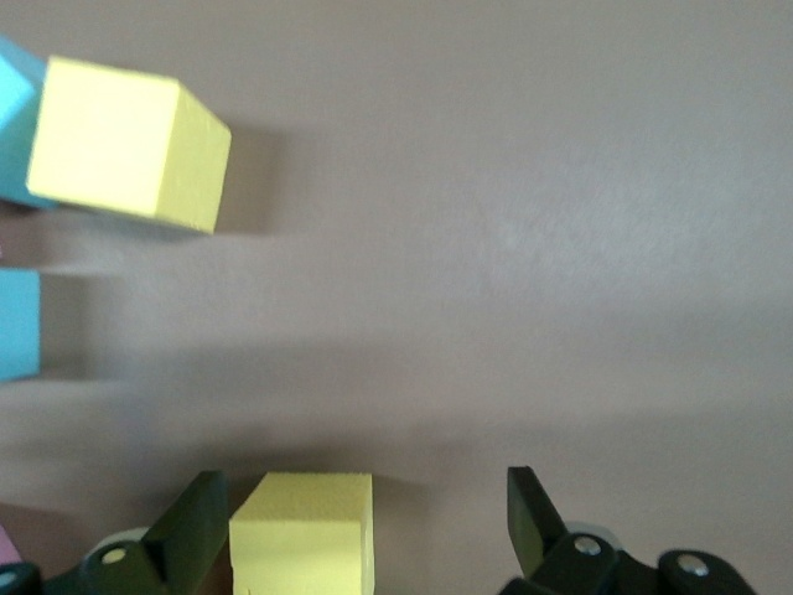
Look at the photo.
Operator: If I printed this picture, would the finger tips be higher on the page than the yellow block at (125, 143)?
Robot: no
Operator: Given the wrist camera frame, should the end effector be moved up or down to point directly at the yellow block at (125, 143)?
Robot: up
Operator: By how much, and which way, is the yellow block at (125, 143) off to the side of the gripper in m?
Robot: left 0.110 m
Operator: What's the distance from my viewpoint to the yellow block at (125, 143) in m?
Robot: about 0.210 m
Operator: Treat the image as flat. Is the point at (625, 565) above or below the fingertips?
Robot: below
